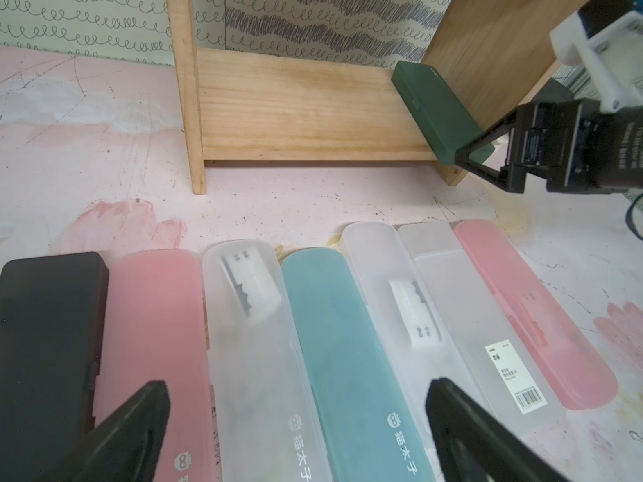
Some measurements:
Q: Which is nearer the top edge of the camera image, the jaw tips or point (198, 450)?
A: The jaw tips.
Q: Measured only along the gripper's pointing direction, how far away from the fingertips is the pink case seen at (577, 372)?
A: 5.3 in.
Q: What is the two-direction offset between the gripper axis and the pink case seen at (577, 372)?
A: Right 11.6 in, down 6.3 in.
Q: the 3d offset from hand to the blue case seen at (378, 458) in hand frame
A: Right 2.4 in, down 5.7 in, forward 2.1 in.
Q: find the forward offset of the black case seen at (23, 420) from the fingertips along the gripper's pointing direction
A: 1.8 in.
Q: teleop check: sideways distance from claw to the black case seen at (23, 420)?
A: Left 7.0 in.
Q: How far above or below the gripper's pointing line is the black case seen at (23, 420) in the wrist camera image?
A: Down 3.5 in.
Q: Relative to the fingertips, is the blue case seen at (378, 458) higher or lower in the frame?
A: Lower.
